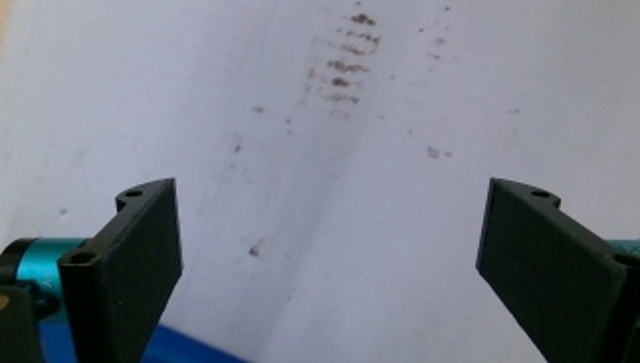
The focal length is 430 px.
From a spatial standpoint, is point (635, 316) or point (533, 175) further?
point (533, 175)

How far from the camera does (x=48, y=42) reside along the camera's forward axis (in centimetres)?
31.9

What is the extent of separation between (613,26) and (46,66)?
0.400 metres

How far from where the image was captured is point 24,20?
12.61 inches

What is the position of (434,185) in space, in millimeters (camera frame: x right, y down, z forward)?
(79, 3, 303)

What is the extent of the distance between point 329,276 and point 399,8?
0.630ft

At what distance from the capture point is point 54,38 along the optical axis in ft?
1.047

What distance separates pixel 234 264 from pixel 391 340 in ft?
0.411

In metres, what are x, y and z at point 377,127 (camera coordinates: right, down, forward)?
(0.039, -0.037, 0.304)

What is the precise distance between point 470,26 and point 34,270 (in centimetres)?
29.6

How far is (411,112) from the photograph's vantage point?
302 mm

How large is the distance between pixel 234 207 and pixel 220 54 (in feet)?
0.365

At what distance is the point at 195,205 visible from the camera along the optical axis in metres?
0.315

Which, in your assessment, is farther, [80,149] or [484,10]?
[80,149]

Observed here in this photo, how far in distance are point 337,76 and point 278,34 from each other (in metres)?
0.052

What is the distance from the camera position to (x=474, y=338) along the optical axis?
30.3 centimetres

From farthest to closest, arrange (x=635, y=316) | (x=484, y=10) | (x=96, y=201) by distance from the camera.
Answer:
(x=96, y=201), (x=484, y=10), (x=635, y=316)

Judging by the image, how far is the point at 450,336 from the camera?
304mm

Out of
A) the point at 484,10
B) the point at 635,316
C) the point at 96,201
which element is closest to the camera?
the point at 635,316

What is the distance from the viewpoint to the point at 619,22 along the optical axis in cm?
29.1

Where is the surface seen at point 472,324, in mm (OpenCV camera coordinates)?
(106, 100, 303)

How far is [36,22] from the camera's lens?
320 mm

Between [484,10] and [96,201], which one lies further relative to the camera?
[96,201]
